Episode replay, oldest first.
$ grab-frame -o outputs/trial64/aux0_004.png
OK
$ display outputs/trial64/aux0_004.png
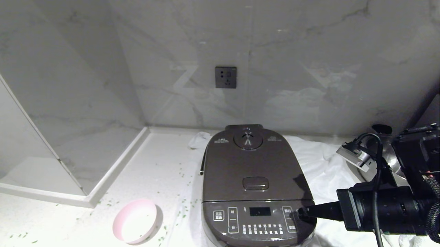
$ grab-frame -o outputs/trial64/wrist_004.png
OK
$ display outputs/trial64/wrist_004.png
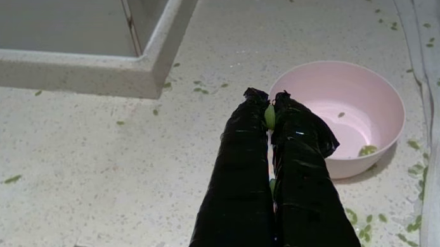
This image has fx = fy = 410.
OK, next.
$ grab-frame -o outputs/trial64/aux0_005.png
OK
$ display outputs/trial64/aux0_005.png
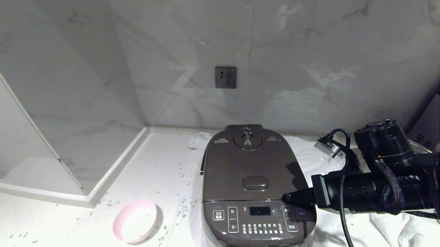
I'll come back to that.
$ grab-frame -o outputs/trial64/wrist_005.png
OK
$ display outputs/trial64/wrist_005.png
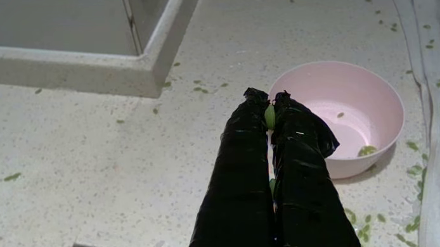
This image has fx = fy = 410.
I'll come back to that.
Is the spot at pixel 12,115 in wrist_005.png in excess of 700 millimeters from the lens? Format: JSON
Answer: {"estimate": false}
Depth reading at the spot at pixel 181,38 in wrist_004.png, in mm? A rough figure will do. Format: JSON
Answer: {"estimate_mm": 521}
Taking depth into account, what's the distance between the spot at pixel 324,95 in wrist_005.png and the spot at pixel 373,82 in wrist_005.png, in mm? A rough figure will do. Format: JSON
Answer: {"estimate_mm": 52}
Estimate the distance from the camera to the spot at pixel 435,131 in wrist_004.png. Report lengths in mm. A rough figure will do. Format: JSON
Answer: {"estimate_mm": 393}
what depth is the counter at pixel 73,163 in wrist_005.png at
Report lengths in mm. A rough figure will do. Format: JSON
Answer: {"estimate_mm": 403}
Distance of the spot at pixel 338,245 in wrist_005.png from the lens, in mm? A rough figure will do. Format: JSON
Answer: {"estimate_mm": 82}
